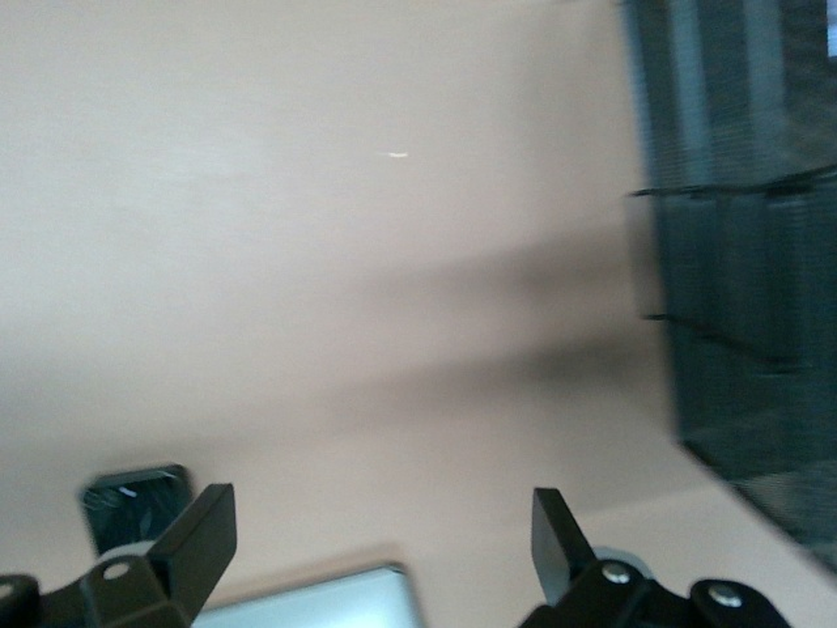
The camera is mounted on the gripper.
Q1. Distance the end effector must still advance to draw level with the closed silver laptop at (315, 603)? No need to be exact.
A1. That'd be 21 cm.

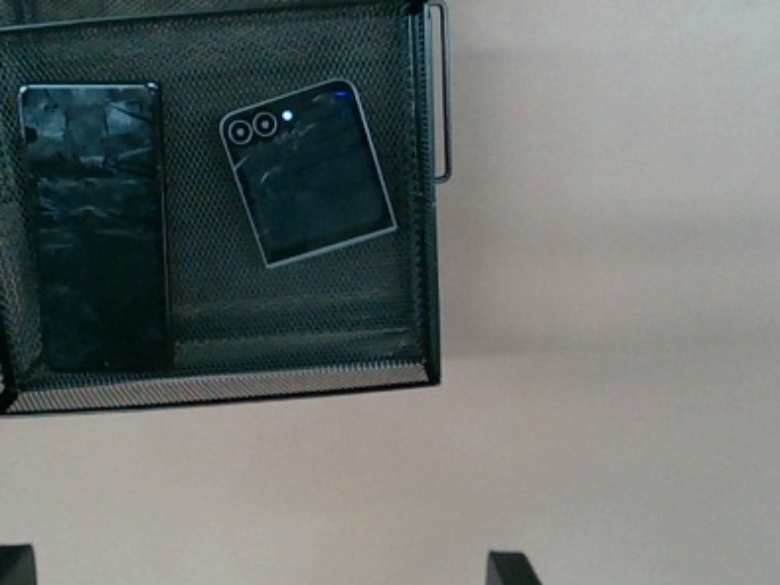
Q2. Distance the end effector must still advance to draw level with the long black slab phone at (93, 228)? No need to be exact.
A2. That'd be 25 cm.

